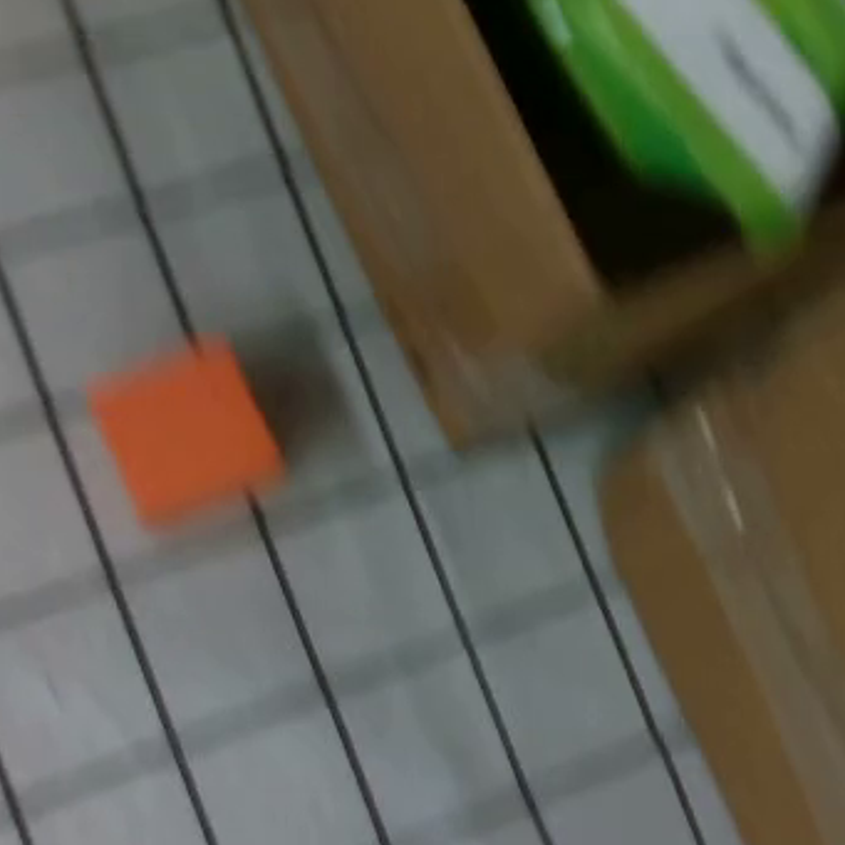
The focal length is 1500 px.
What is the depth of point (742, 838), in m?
0.40
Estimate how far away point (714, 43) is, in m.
0.29
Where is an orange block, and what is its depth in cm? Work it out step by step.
Pixel: (182, 424)
Edges: (158, 363), (215, 501)
Apparent size = √((215 - 158)² + (501 - 363)²) = 149 px
Actual size ≈ 3.6 cm
Depth = focal length × actual size / apparent size = 1500 × 3.6 / 149 = 36.2 cm
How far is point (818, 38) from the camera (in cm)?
29.4
